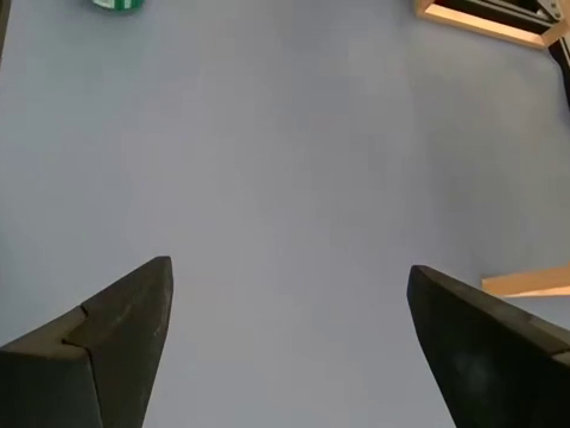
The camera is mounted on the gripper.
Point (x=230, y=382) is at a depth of 28.6 cm.
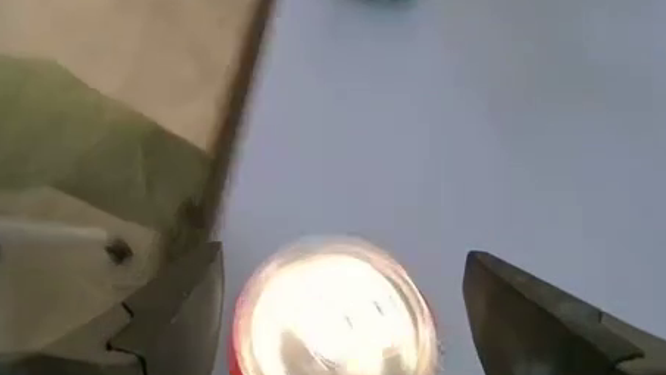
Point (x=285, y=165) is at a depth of 31.2 cm.
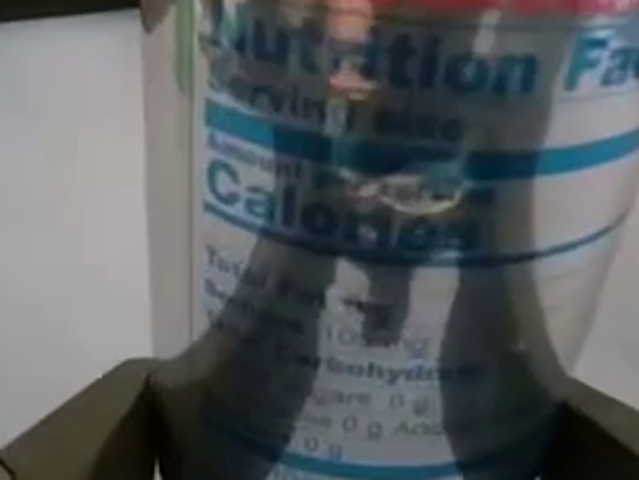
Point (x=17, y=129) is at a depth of 30.9 cm.
